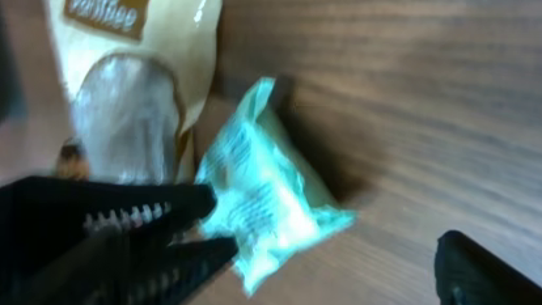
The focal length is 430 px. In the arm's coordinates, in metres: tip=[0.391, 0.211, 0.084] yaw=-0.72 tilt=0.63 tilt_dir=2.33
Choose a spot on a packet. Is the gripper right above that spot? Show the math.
Packet: at (279, 214)
Where the gripper would land: (437, 113)
Error right in the picture ≈ -0.054 m
Error up in the picture ≈ -0.053 m
Picture right, in the arm's axes = (cos(yaw), sin(yaw)) = (cos(-0.72), sin(-0.72)) = (0.752, -0.659)
Picture up, in the arm's axes = (-sin(yaw), cos(yaw)) = (0.659, 0.752)
Move = error right × picture right + error up × picture up = -0.054 × (0.752, -0.659) + (-0.053) × (0.659, 0.752) = (-0.076, -0.004) m
Goal = tip + move = (0.391, 0.211) + (-0.076, -0.004) = (0.315, 0.207) m
Distance to move = √((-0.076)² + (-0.004)²) = 0.076 m
Lined up (within 0.02 m)? 0.076 ≥ 0.02, so no
